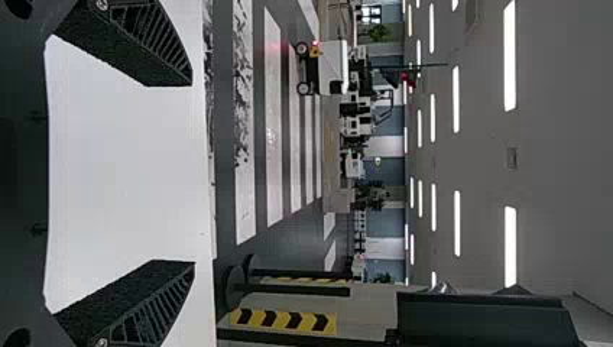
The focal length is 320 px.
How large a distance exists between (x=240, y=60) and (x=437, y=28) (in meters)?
6.747

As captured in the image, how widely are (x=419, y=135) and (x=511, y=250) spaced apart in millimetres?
6955

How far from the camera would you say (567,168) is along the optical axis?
265.8 centimetres

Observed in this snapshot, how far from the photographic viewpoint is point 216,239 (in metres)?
2.149

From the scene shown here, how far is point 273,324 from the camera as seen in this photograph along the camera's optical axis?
2.239 metres

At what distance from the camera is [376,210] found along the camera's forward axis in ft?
40.883

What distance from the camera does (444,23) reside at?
22.582 feet

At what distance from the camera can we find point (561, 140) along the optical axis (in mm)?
2731

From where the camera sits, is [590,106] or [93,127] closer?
[93,127]

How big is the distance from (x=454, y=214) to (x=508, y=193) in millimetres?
2611

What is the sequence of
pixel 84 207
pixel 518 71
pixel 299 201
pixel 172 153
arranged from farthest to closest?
pixel 299 201, pixel 518 71, pixel 172 153, pixel 84 207

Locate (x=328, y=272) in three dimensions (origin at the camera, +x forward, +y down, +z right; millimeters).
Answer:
(2585, 828, 144)

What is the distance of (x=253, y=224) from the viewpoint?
111.40 inches

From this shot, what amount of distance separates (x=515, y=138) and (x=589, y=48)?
1351mm

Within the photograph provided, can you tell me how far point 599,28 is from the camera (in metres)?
2.302

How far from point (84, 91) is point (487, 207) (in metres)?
5.067

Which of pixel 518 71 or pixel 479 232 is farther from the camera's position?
pixel 479 232

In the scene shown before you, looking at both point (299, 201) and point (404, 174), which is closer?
point (299, 201)

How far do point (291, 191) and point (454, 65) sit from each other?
14.311 ft

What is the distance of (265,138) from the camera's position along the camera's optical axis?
10.310 ft

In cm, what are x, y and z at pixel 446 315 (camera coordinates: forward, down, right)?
(142.2, 65.6, 61.4)

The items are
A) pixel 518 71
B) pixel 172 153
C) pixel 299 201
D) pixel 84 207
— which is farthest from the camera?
pixel 299 201

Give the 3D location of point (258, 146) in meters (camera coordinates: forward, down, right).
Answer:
(2.958, -0.239, -0.501)
